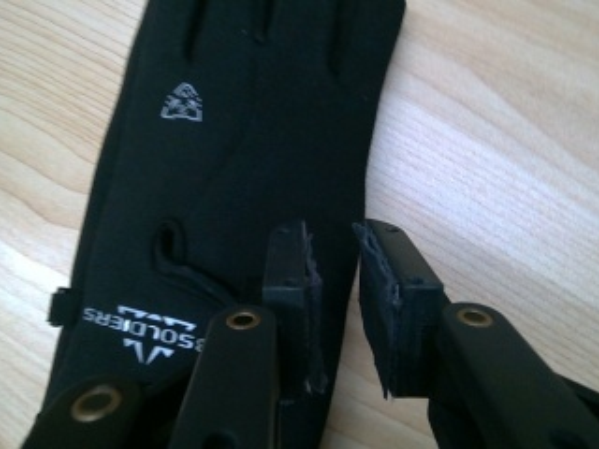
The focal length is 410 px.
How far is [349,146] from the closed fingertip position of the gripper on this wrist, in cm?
3.9

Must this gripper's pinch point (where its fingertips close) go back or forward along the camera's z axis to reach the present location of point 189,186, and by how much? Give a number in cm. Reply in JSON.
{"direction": "forward", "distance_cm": 2.1}

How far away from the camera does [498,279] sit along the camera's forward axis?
0.14 m

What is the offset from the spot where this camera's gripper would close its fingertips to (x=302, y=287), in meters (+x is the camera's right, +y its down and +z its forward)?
(-0.008, 0.005, -0.039)

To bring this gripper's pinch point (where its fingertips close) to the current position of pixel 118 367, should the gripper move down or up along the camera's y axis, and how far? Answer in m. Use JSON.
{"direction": "down", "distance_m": 0.032}

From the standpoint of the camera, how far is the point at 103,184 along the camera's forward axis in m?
0.15

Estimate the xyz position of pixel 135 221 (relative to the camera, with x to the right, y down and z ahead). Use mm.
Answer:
(-56, -1, 138)

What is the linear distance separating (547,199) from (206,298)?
0.12m

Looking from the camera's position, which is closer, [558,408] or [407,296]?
[558,408]

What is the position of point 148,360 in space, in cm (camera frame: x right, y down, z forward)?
(-3.9, 3.6, 10.6)

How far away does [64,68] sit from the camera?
0.553 feet

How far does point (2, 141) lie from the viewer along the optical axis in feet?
0.54

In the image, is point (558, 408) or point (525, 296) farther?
point (525, 296)

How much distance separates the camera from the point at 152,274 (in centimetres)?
11.8

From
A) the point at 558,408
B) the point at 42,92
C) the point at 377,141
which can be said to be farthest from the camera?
the point at 42,92

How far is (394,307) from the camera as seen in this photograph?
0.07m

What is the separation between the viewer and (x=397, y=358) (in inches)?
2.93

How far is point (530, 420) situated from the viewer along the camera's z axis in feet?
0.16

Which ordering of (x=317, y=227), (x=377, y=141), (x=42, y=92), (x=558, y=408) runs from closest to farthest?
(x=558, y=408)
(x=317, y=227)
(x=377, y=141)
(x=42, y=92)

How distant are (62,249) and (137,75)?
72 millimetres

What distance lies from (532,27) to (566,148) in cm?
4.8

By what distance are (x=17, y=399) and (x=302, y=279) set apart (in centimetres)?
13.4

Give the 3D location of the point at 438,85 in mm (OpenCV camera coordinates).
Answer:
(51, -52, 150)

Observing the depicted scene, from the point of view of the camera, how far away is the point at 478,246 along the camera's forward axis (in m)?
0.14

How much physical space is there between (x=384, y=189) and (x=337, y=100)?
35mm

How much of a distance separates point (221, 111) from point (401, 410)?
11.4 cm

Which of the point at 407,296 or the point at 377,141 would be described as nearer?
the point at 407,296
